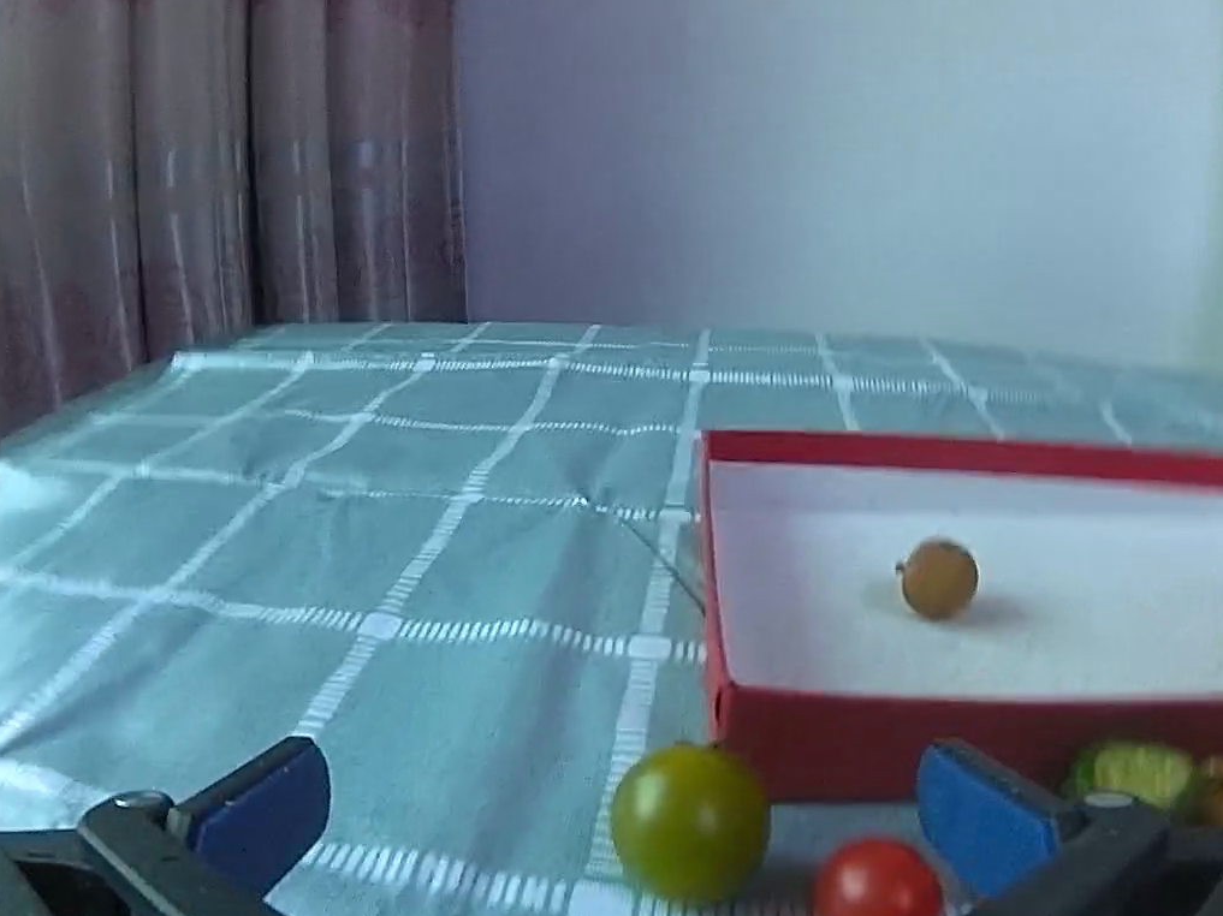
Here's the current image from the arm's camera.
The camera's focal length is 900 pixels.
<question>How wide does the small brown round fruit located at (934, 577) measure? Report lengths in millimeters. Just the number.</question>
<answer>27</answer>
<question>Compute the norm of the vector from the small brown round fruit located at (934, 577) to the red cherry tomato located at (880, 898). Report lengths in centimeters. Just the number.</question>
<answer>14.4</answer>
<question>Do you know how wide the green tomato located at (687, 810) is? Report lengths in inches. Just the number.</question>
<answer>1.3</answer>
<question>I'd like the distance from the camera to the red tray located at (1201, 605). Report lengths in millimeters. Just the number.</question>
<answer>298</answer>
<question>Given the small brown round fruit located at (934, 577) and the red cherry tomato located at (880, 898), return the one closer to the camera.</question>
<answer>red cherry tomato</answer>
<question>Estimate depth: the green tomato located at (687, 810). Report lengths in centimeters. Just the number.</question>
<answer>17.6</answer>
